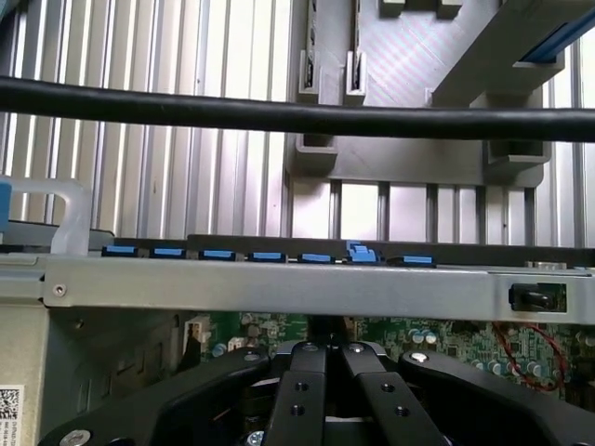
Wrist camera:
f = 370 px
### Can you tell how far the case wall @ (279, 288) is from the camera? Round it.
0.13 m

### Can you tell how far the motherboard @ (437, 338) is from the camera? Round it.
0.27 m

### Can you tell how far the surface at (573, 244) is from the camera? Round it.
0.29 m

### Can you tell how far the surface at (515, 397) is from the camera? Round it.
0.08 m

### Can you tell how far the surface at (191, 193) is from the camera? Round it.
0.30 m

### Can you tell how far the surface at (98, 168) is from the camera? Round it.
0.30 m

